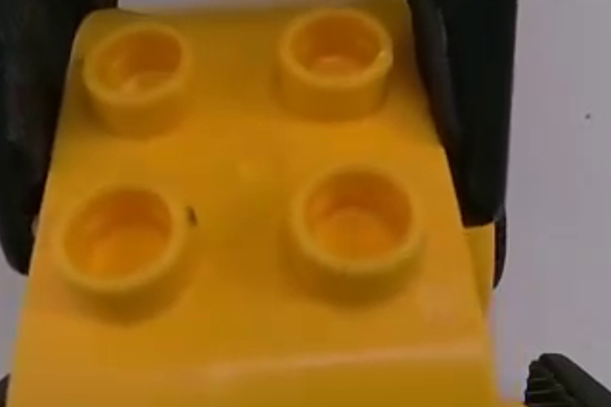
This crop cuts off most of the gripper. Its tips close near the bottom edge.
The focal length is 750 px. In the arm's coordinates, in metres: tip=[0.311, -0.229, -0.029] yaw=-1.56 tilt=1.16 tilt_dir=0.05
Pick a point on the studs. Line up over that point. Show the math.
Studs: pixel (352, 218)
Going straight down, the gripper lands at: (291, 404)
Gap right in the picture ~ 0.009 m
Gap up in the picture ~ -0.002 m
Picture right, in the arm's axes = (cos(yaw), sin(yaw)) = (cos(-1.56), sin(-1.56)) = (0.011, -1.000)
Picture up, in the arm's axes = (-sin(yaw), cos(yaw)) = (1.000, 0.011)
Move = gap right * picture right + gap up * picture up = 0.009 * (0.011, -1.000) + (-0.002) * (1.000, 0.011) = (-0.002, -0.009) m
Target = tip + move = (0.311, -0.229) + (-0.002, -0.009) = (0.309, -0.238) m
Distance to move = sqrt((-0.002)**2 + (-0.009)**2) = 0.009 m
Lined up before the move (within 0.02 m)? 0.009 < 0.02, so yes
